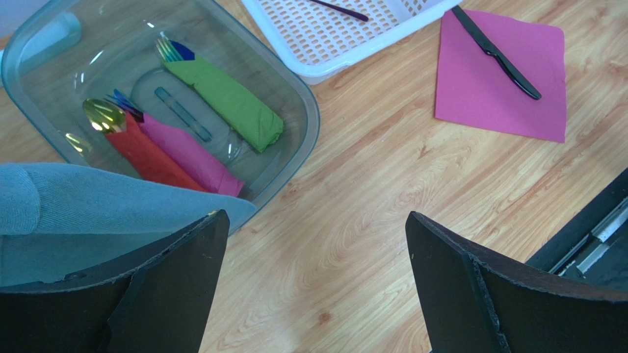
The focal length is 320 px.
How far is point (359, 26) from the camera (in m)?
0.485
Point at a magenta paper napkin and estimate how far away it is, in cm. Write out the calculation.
Position in the image: (175, 141)
Edge pixels: (180, 166), (199, 144)
Span in the image = sqrt((199 - 180)^2 + (166 - 144)^2) = 29 px
Physical span ≈ 3.6 cm
Distance = focal length * physical span / span in the image = 320 * 3.6 / 29 = 39.7 cm
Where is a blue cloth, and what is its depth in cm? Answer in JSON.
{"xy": [84, 214], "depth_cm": 13.5}
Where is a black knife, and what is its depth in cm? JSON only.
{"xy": [484, 43], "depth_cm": 49.4}
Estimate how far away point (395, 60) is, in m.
0.484
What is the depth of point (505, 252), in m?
0.431
